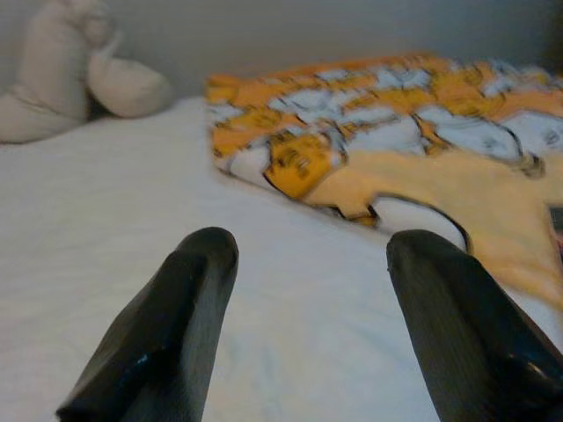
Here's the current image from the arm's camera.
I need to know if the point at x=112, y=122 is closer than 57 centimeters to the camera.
No.

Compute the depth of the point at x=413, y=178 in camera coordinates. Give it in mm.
About 419 millimeters.

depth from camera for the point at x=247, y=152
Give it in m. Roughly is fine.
About 0.54 meters.

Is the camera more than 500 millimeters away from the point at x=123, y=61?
Yes.

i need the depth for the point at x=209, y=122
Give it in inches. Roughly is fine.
About 32 inches.

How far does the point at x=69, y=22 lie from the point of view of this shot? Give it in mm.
About 858 millimeters.

